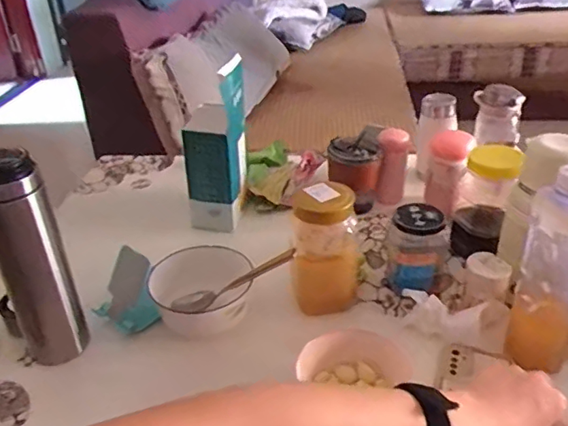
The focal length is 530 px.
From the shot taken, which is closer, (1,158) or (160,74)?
(1,158)

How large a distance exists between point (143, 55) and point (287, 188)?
607mm

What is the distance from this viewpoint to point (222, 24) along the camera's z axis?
1.822 m

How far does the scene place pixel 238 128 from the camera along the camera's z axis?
827 mm

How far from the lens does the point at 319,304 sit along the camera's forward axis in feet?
2.213

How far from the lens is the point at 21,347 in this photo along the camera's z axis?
2.158ft

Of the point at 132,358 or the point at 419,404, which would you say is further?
the point at 132,358

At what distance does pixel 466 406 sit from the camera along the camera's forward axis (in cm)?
44.2

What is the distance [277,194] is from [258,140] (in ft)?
2.542

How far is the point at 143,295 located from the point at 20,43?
7.056ft

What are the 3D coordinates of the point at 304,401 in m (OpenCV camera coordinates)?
(0.013, 0.124, 0.351)

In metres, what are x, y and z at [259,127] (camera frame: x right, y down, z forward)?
(-0.078, -0.270, 1.683)

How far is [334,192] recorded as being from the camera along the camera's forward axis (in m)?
0.637

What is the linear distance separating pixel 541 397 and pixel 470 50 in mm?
2063

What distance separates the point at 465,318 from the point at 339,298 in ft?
0.490

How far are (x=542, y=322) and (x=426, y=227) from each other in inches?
6.50

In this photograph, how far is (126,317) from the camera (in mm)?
683

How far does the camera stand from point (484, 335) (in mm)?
663

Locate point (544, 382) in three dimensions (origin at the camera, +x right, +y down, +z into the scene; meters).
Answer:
(0.225, 0.147, 0.469)

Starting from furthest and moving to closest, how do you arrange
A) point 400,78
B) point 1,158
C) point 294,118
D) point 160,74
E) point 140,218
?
point 400,78
point 294,118
point 160,74
point 140,218
point 1,158

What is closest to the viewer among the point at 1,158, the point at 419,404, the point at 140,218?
the point at 419,404

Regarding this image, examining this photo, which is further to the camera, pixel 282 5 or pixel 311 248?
pixel 282 5

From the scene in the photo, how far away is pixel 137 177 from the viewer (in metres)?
1.044
